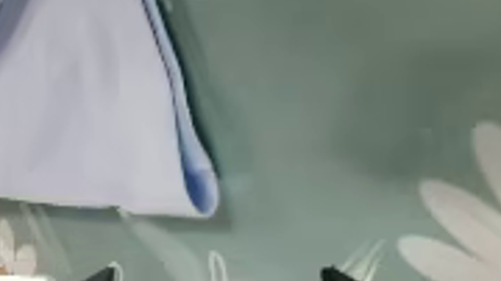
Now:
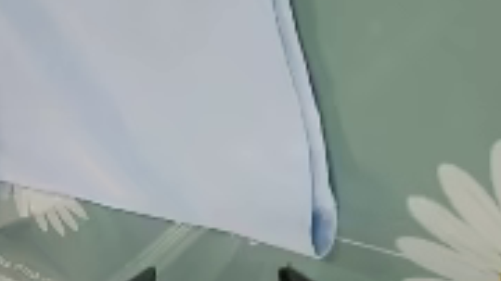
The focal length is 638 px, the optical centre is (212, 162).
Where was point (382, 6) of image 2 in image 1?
out of view
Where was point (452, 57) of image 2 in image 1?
[378, 34]
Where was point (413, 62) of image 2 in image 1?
[339, 57]
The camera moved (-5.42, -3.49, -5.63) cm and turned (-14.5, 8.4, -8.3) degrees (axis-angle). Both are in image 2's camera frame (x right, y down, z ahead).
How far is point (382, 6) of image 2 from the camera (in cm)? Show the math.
Same point in image 1: out of view, so can't triangulate
Depth ≈ 22.3 cm
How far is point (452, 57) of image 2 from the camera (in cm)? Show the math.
Same point in image 1: (378, 34)
Lens distortion: small
With the camera's turn undone = (378, 34) rotated by (14.5, -8.4, 8.3) degrees = (320, -119)
Disparity in y = -119 − 57 = -176 px
Pixels from centre = -119 − 162 = -281 px
Depth = (focal length × move down − pixels from centre × move ahead) / disparity = (638 × (-3.49) − (-281) × (-5.63)) / (-176) = (-2226.62 − 1582.03) / (-176) = -3808.65 / (-176) = 21.6 cm
